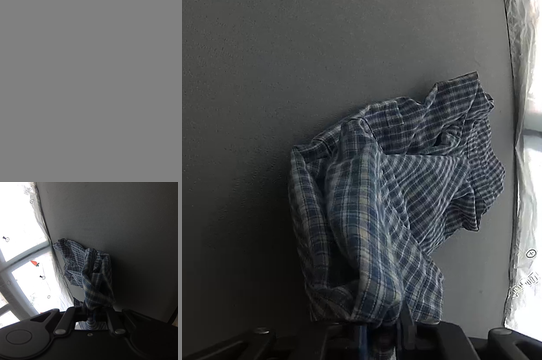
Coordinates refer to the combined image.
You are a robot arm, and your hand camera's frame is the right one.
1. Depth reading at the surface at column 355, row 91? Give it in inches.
12.3 inches
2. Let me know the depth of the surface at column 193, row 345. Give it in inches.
8.9 inches
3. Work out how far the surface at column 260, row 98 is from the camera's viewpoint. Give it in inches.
9.6 inches
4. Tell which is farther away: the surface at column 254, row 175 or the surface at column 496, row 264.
the surface at column 496, row 264
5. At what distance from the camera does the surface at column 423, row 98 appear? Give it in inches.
15.6 inches
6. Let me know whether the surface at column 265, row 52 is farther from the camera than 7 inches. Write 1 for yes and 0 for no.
1
